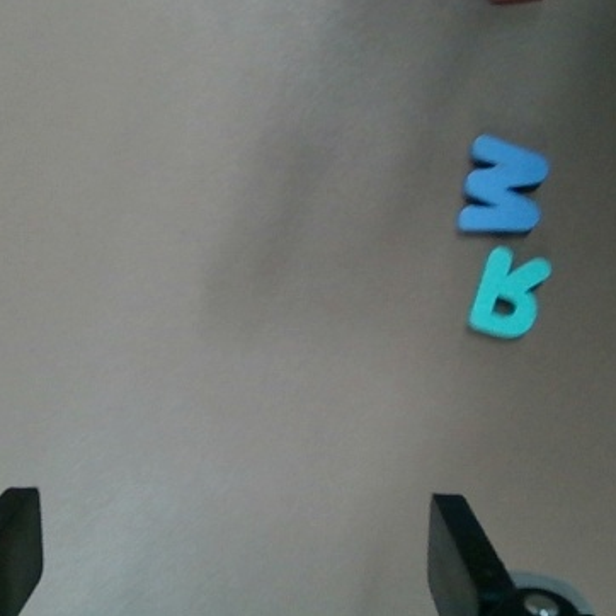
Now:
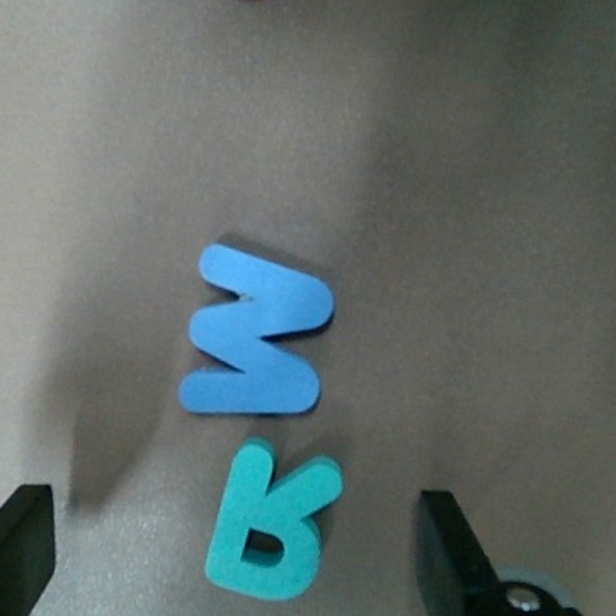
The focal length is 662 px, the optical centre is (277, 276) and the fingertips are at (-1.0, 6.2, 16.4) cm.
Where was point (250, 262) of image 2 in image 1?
[502, 145]
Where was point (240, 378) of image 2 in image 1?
[493, 211]
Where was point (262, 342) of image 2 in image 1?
[507, 191]
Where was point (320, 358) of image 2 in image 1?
[539, 201]
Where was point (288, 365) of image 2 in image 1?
[521, 204]
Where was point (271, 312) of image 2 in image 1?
[513, 174]
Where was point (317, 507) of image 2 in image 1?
[535, 284]
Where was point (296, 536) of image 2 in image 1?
[523, 300]
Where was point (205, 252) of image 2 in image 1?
[476, 139]
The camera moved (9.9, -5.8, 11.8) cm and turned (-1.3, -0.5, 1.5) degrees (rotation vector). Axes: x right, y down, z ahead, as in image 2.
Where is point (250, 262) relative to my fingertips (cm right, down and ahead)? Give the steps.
In image 1: (502, 145)
Lens distortion: small
Without the rotation = (502, 145) rotated by (1.3, 0.5, -1.5) degrees = (506, 123)
Shift in x = 506 - 250 = 256 px
Pixels from centre = 506 - 277 = 229 px
Depth = (focal length * move right - pixels from centre * move ahead) / shift = (662 * 9.9 - 229 * 11.8) / 256 = (6553.8 - 2702.2) / 256 = 3851.6 / 256 = 15.0 cm
Right of the camera = (x - centre x) * depth / focal length = (250 - 277) * 15.0 / 662 = -0.6 cm
Down from the camera = (y - centre y) * depth / focal length = (262 - 276) * 15.0 / 662 = -0.3 cm
Offset = (right, down, depth) - fingertips = (-0.6, -0.3, 15.0) - (-1.0, 6.2, 16.4) = (0.4, -6.5, -1.4) cm
Would the fingertips close on that exact spot? no
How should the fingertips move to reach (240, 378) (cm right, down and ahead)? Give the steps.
In image 1: (493, 211)
Lens distortion: small
Without the rotation = (493, 211) rotated by (1.3, 0.5, -1.5) degrees = (498, 190)
Shift in x = 498 - 240 = 258 px
Pixels from centre = 498 - 277 = 221 px
Depth = (focal length * move right - pixels from centre * move ahead) / shift = (662 * 9.9 - 221 * 11.8) / 258 = (6553.8 - 2607.8) / 258 = 3946 / 258 = 15.3 cm
Right of the camera = (x - centre x) * depth / focal length = (240 - 277) * 15.3 / 662 = -0.9 cm
Down from the camera = (y - centre y) * depth / focal length = (378 - 276) * 15.3 / 662 = 2.4 cm
Offset = (right, down, depth) - fingertips = (-0.9, 2.4, 15.3) - (-1.0, 6.2, 16.4) = (0.1, -3.8, -1.1) cm
Would the fingertips close on that exact spot? no
